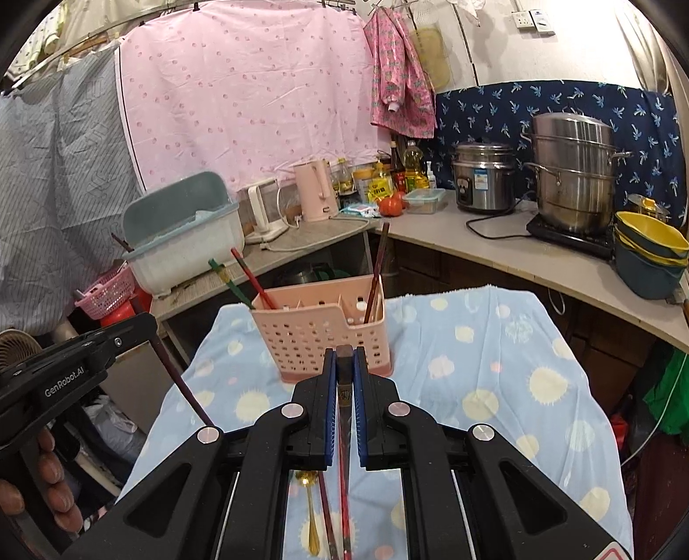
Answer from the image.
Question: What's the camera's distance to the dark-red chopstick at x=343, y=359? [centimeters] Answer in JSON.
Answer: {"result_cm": 11.0}

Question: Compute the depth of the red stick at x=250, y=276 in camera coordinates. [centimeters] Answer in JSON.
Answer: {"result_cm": 40.2}

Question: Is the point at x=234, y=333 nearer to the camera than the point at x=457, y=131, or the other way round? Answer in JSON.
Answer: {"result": "point at x=234, y=333"}

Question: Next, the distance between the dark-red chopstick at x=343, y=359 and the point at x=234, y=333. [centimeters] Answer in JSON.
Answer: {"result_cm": 51.8}

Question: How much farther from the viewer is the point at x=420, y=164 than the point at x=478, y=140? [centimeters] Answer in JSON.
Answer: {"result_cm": 28.5}

